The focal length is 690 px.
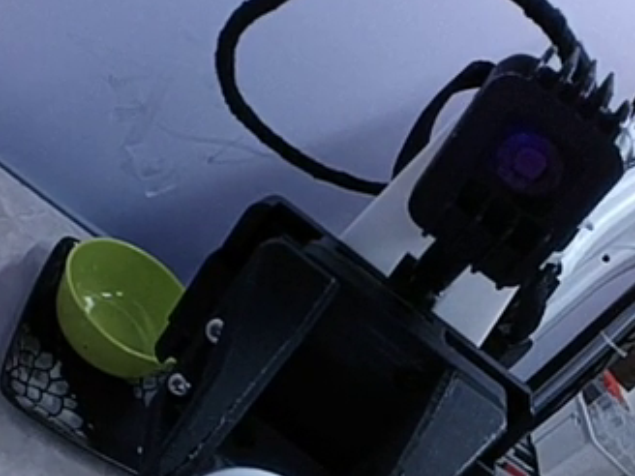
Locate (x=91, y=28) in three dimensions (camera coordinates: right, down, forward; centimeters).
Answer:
(-21.2, -19.8, 60.2)

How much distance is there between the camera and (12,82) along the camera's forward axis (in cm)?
62.4

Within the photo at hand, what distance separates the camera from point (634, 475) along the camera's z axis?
77.7 cm

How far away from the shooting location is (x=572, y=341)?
29.02 inches

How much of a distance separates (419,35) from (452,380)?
1.545 feet

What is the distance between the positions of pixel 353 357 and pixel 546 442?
0.770 metres

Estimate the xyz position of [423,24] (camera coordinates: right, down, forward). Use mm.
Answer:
(98, -192, 595)

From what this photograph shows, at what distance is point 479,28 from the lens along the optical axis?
59.4cm

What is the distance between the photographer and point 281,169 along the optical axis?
660mm

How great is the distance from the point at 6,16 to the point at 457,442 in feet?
1.976

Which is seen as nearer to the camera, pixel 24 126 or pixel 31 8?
pixel 31 8

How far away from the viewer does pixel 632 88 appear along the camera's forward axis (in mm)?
613

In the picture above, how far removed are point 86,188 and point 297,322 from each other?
55.5cm

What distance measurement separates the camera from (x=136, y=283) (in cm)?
51.5

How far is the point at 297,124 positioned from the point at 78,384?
1.051ft

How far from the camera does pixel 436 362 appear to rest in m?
0.191

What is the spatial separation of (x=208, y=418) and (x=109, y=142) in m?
0.548

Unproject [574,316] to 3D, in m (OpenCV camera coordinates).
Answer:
(0.285, 0.089, 0.724)

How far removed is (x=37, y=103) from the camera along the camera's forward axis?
2.084 feet
